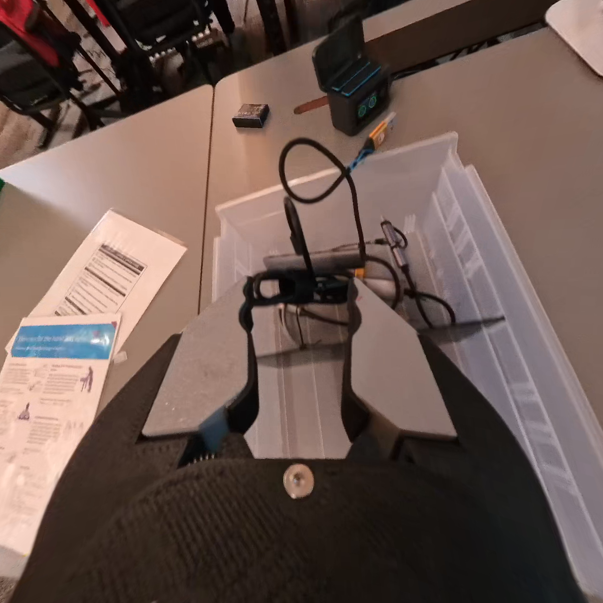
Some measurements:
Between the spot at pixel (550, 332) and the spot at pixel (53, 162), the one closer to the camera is the spot at pixel (550, 332).
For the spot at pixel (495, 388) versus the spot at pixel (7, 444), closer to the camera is the spot at pixel (495, 388).
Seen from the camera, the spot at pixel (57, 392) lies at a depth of 0.35 meters.
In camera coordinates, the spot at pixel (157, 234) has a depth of 0.41 meters.
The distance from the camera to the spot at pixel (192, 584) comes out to 0.04 meters.
